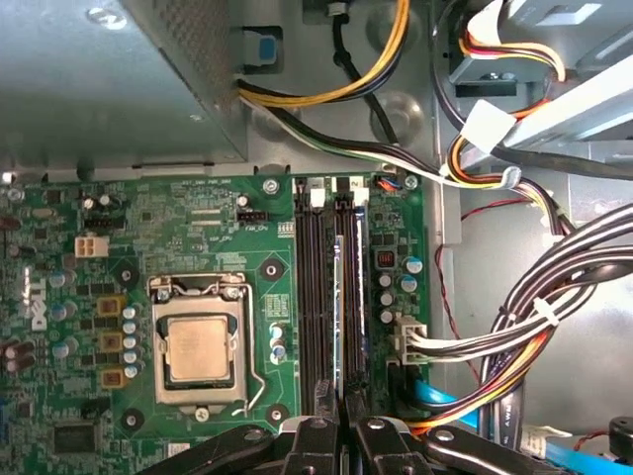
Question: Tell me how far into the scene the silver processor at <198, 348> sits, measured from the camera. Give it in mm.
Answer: 200 mm from the camera.

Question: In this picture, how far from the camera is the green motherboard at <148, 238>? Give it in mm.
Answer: Around 206 mm.

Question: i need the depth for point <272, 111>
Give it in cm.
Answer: Estimated at 19.7 cm.

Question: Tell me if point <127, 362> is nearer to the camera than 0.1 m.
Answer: Nope.

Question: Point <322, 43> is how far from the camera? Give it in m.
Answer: Around 0.220 m.

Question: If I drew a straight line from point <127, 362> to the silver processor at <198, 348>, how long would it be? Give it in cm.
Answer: Roughly 4.0 cm.

